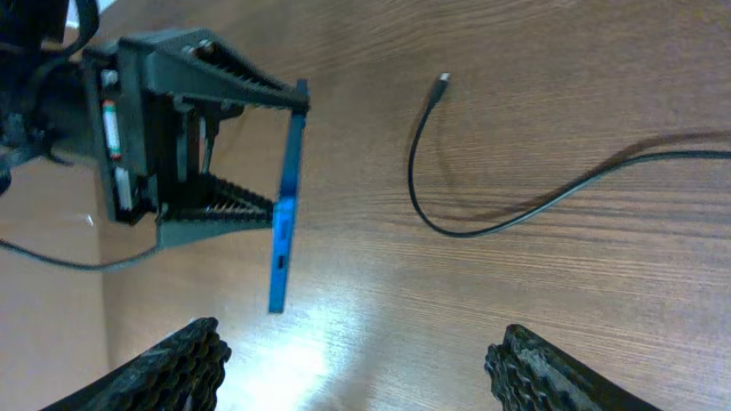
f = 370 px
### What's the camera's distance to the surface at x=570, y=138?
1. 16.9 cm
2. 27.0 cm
2

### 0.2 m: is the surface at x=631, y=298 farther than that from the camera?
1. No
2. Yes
2

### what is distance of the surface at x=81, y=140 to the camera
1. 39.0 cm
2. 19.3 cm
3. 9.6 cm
2

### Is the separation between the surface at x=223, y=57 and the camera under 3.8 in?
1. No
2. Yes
1

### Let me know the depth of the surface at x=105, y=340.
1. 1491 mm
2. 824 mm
2

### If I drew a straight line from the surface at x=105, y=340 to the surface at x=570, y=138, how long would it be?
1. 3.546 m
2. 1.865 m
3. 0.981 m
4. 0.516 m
3

